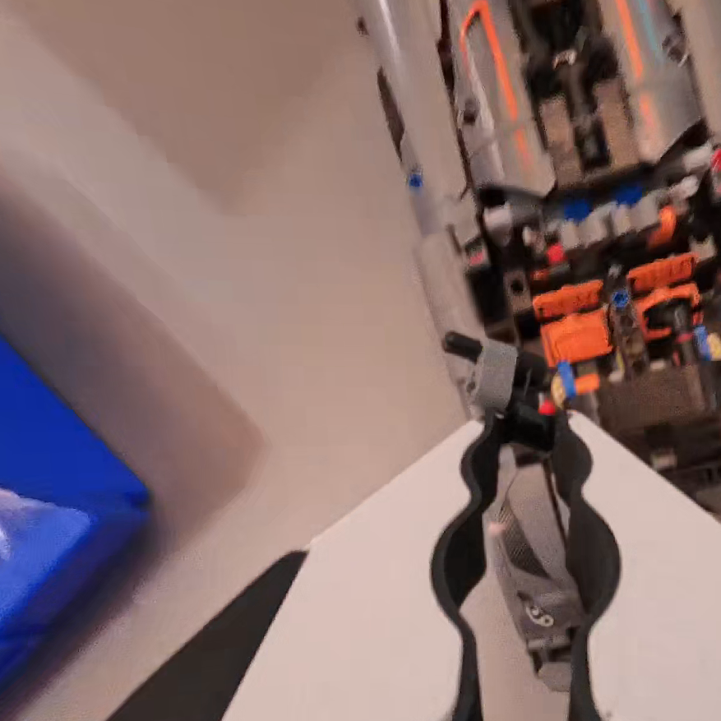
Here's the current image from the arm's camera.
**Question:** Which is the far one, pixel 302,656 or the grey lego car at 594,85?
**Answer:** grey lego car at 594,85

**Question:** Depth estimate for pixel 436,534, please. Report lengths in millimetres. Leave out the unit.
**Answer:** 95

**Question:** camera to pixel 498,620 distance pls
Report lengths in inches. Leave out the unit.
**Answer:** 9.5

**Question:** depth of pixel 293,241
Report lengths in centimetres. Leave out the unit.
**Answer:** 30.4

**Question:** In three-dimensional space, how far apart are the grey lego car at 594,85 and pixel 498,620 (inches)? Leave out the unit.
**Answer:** 7.3

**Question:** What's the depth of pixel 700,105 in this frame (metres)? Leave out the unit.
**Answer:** 0.205

